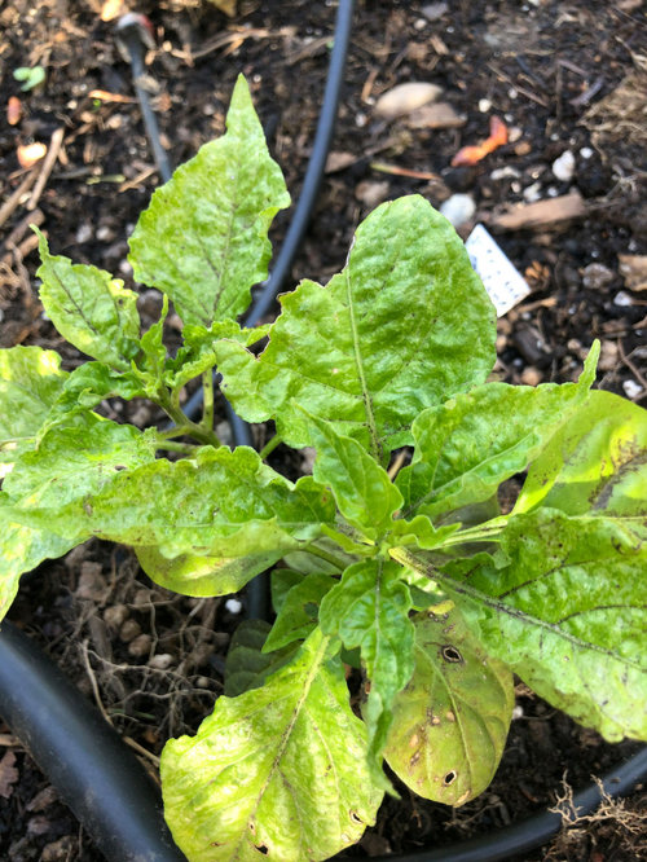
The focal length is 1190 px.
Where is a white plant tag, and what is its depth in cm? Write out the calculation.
Location: (496, 271)
Opposite edges: (472, 231), (515, 304)
Apparent span = sqrt((515 - 472)^2 + (304 - 231)^2) = 85 px
True span: about 3.3 cm
Distance from the camera = focal length * true span / apparent span = 1190 * 3.3 / 85 = 46.2 cm
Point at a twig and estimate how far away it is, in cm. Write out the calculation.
Location: (47, 167)
Opposite edges: (30, 209), (61, 126)
Apparent span = sqrt((61 - 30)^2 + (209 - 126)^2) = 89 px
True span: about 4.3 cm
Distance from the camera = focal length * true span / apparent span = 1190 * 4.3 / 89 = 57.5 cm
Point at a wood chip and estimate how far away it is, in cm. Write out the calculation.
Location: (540, 214)
Opposite edges: (488, 224), (584, 203)
Apparent span = sqrt((584 - 488)^2 + (224 - 203)^2) = 98 px
True span: about 4.4 cm
Distance from the camera = focal length * true span / apparent span = 1190 * 4.4 / 98 = 53.4 cm
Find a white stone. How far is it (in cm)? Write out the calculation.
Location: (406, 99)
Opposite edges: (375, 110), (441, 87)
Apparent span = sqrt((441 - 375)^2 + (110 - 87)^2) = 70 px
True span: about 3.4 cm
Distance from the camera = focal length * true span / apparent span = 1190 * 3.4 / 70 = 57.8 cm
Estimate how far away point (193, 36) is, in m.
0.605
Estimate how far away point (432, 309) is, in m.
0.372
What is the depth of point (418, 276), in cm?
36.9
